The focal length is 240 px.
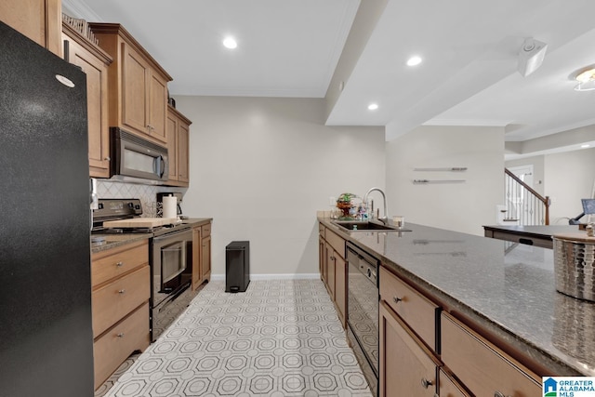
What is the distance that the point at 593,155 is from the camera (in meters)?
6.21

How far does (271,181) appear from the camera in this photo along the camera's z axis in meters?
3.57

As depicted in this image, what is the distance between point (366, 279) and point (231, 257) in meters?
2.04

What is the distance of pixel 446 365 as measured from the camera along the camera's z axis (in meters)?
0.70

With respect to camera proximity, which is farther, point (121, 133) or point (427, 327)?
point (121, 133)

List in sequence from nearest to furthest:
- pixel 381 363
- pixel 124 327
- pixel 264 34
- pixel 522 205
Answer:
pixel 381 363, pixel 124 327, pixel 264 34, pixel 522 205

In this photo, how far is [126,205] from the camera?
8.17 ft

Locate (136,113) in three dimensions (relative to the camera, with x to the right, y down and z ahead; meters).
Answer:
(-1.38, -0.72, 2.08)

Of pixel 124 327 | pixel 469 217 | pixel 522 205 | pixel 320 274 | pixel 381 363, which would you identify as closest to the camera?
pixel 381 363

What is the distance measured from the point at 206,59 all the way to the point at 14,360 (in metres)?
2.88

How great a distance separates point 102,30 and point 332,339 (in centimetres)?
305

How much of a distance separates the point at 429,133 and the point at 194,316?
15.3ft

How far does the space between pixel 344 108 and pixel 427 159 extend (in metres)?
2.41

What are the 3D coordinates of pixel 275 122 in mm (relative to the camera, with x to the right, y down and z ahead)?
(-321, -1120, 3564)

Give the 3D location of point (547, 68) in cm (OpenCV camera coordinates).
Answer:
(289, -151, 281)

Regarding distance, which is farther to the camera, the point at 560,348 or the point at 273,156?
the point at 273,156

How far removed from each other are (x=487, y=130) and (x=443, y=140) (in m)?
0.89

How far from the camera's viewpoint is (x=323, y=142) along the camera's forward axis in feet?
11.8

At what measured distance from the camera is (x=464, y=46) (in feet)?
5.46

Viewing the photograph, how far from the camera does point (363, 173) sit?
3635 millimetres

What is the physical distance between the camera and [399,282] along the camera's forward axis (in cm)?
101

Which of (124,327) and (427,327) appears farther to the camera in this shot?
(124,327)

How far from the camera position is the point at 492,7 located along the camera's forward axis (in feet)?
4.34
